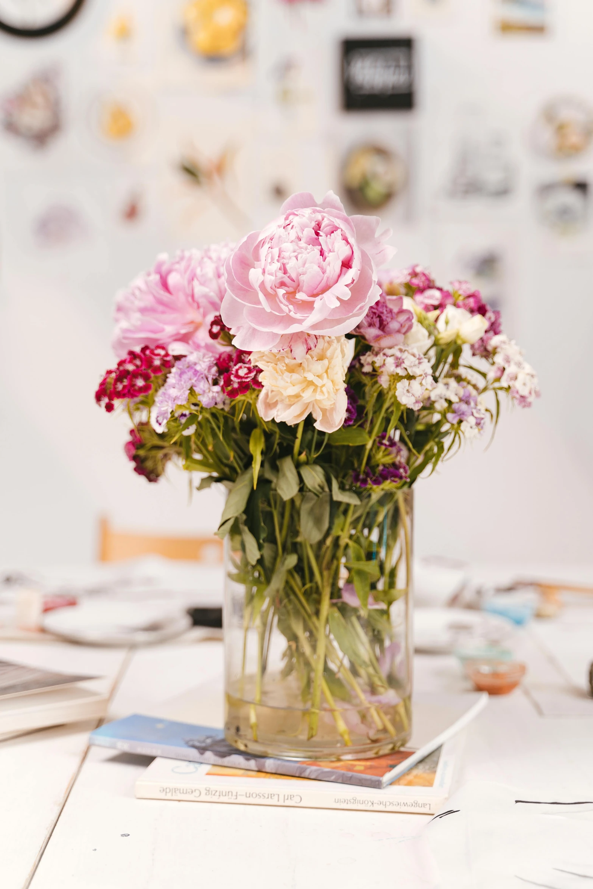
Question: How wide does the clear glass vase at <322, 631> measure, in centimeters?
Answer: 13.7 cm

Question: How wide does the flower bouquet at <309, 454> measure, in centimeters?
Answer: 28.8 cm

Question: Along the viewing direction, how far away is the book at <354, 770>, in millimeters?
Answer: 947 mm

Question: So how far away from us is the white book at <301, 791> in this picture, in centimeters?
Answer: 92.6 cm

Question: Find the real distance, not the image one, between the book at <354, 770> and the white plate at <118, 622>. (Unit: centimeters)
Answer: 53.1 cm

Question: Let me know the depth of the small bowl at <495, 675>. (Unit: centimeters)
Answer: 120.1 cm

